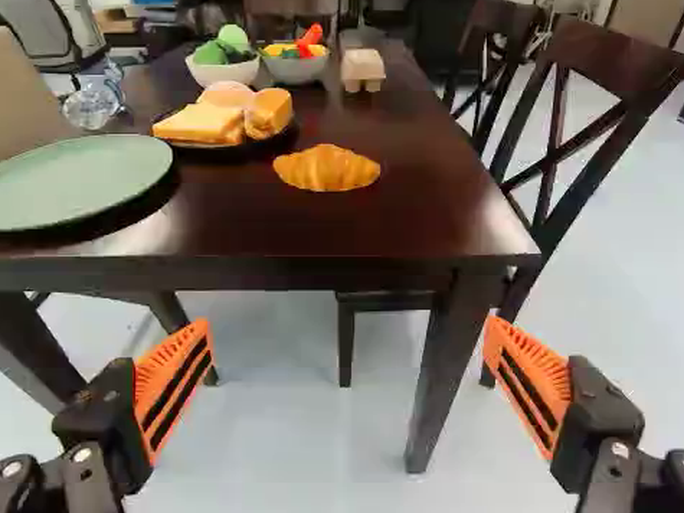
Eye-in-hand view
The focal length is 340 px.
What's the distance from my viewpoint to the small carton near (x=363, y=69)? 741 mm
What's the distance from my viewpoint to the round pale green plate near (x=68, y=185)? 463 mm
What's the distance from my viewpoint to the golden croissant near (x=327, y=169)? 436 mm
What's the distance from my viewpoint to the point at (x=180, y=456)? 865 mm
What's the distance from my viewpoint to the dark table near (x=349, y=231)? 388 mm
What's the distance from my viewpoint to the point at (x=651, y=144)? 2210 mm
